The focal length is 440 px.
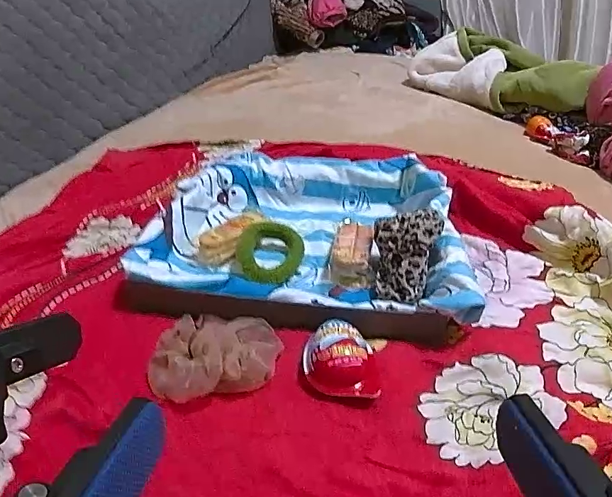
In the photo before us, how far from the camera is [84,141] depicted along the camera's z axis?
2.965 ft

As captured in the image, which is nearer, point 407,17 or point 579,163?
point 579,163

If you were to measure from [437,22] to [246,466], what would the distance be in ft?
7.962

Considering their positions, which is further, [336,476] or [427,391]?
[427,391]

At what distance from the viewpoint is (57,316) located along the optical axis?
14.6cm

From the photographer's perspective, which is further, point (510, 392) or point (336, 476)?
point (510, 392)

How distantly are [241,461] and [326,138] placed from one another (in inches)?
24.84

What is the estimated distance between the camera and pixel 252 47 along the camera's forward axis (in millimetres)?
1586

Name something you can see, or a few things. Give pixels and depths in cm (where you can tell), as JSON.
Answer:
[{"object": "red-and-blue toy egg", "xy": [343, 357], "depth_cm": 30.4}, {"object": "leopard-print scrunchie", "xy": [405, 251], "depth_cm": 38.1}, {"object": "green ring", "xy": [269, 251]}, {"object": "dark tray", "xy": [267, 311], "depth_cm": 37.4}, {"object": "beige scrunchie", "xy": [214, 354], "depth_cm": 30.0}]

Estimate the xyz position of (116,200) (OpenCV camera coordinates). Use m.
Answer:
(-0.273, -0.071, 0.584)

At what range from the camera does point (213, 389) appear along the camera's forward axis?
0.308 meters

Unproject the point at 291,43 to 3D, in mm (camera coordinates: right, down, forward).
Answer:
(-77, -921, 1805)

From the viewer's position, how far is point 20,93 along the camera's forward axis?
72.0 cm

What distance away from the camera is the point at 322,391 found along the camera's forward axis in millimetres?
305

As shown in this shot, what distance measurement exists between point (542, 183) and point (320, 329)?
1.507ft

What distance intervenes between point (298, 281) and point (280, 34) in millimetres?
1680

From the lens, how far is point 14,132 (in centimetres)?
72.1

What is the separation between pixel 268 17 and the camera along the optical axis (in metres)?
1.694
